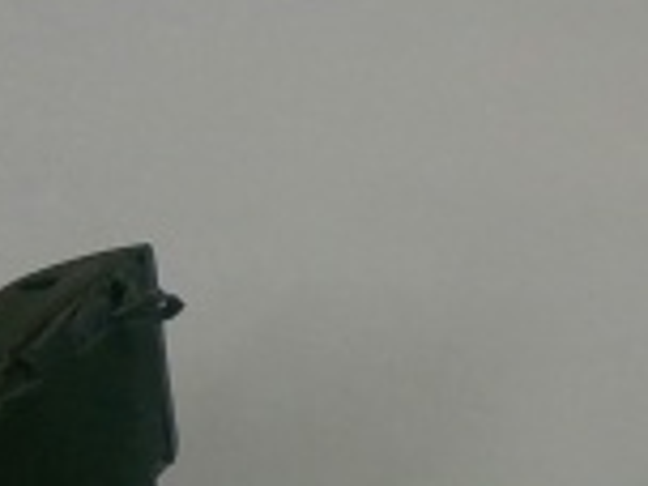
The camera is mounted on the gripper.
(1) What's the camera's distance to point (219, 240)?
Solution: Estimated at 19cm.
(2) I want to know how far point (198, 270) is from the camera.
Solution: Point (198, 270) sits about 18cm away.
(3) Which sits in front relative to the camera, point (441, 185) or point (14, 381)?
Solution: Going with point (14, 381).
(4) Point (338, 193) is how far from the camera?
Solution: Looks like 19cm.
